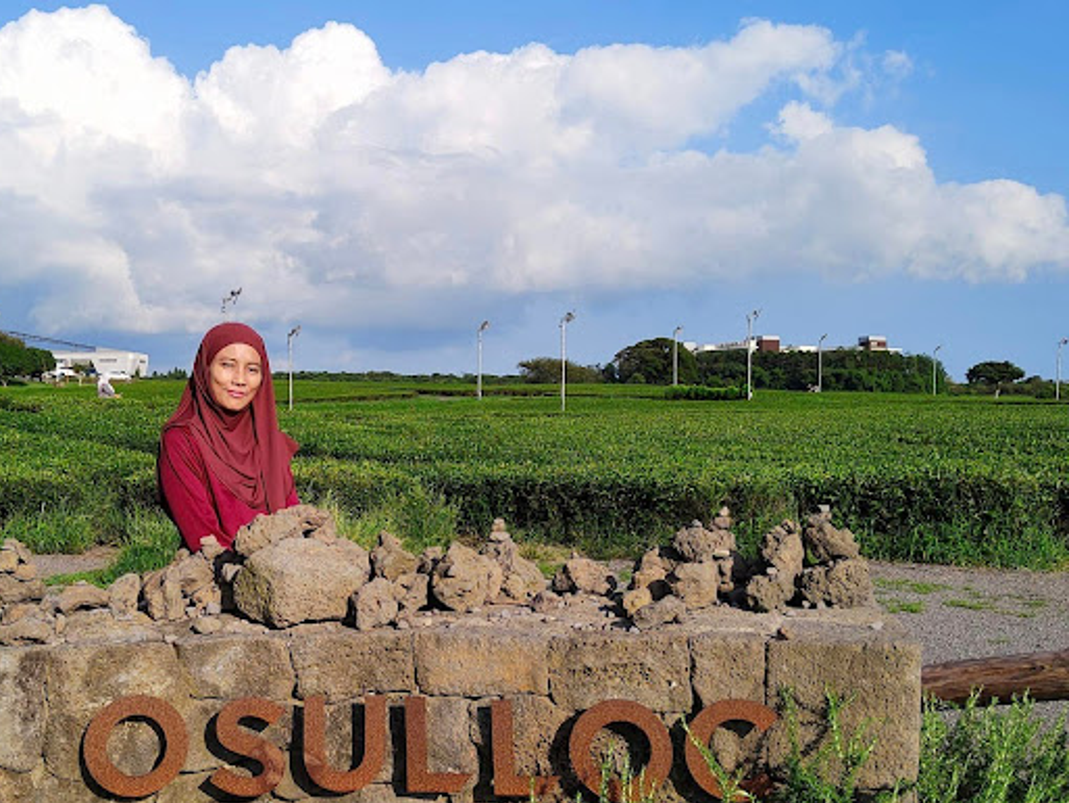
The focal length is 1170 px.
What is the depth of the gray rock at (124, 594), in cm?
418.8
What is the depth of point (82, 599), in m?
4.11
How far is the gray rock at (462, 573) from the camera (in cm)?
406.6
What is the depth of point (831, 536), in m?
4.40
